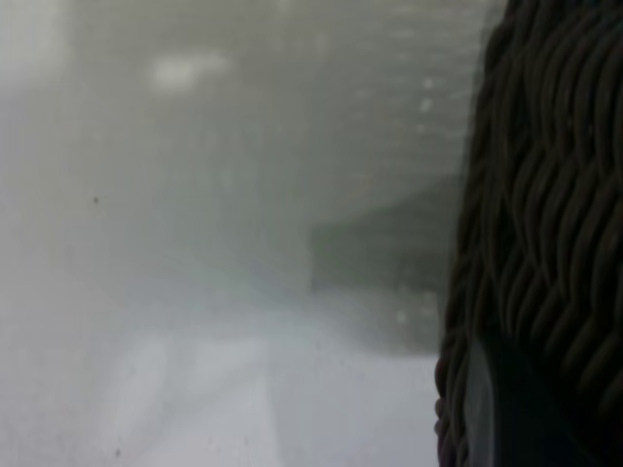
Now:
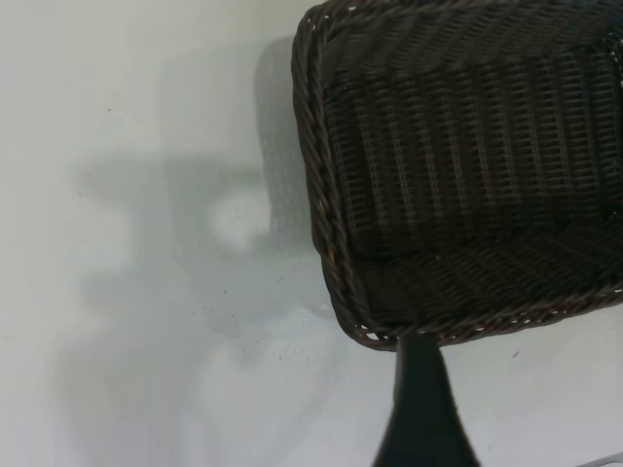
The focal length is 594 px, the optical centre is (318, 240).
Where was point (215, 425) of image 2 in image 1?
out of view
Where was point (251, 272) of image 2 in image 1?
[203, 380]
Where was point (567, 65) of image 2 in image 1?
out of view
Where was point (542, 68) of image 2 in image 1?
out of view
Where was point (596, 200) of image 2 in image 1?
out of view
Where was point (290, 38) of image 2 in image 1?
out of view
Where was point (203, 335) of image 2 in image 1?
out of view
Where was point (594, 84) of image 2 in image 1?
out of view
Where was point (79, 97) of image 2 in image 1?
out of view
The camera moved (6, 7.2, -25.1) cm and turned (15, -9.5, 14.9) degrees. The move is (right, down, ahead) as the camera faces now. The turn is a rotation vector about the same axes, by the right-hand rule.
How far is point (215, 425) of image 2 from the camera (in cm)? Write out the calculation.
In image 1: out of view, so can't triangulate
Depth: about 42.1 cm
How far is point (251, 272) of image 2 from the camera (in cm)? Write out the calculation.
In image 1: (203, 380)
Lens distortion: small
With the camera's turn undone = (203, 380) rotated by (-15, 9.5, -14.9) degrees = (360, 570)
Parallax in y = 570 - 272 = 298 px
Pixels from centre = 570 - 240 = 330 px
Depth = (focal length * move down - pixels from centre * move ahead) / parallax = (594 * 7.2 - 330 * (-25.1)) / 298 = (4276.8 - (-8283)) / 298 = 12559.8 / 298 = 42.1 cm
